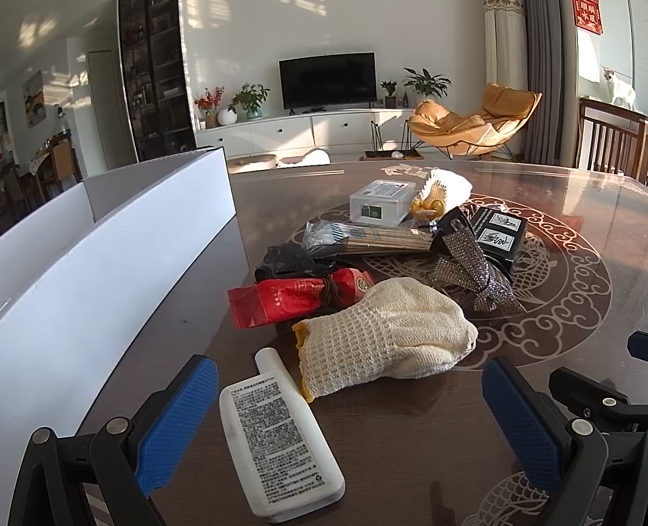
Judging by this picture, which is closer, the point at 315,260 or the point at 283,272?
the point at 283,272

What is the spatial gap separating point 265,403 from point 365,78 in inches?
116.50

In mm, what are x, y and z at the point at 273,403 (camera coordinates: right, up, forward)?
(-29, -79, 166)

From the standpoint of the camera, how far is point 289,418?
156mm

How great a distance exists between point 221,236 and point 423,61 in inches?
112.96

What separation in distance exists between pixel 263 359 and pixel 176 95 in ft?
11.012

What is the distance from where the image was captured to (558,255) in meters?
0.284

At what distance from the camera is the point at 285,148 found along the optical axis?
2821 mm

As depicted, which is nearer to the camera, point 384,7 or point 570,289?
point 570,289

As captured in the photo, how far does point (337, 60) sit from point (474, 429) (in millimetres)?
3010

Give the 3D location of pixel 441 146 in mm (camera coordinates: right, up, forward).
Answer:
(706, 713, 1758)

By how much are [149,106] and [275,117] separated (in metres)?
1.443

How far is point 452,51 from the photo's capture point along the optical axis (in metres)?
2.277

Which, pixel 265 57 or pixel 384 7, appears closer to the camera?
pixel 384 7

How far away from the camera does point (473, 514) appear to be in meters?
0.107

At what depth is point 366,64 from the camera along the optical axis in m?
2.452

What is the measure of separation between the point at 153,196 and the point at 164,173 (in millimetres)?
170

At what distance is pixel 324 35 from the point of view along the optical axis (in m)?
2.395

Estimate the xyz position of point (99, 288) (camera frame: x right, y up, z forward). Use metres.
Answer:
(-0.175, -0.019, 0.203)

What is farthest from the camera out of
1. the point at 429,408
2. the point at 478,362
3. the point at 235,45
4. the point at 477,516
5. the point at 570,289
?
the point at 235,45

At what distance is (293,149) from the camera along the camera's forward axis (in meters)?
2.819

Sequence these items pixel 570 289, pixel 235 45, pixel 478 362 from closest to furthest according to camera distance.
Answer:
pixel 478 362 → pixel 570 289 → pixel 235 45

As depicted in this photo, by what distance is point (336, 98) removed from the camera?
2655 millimetres
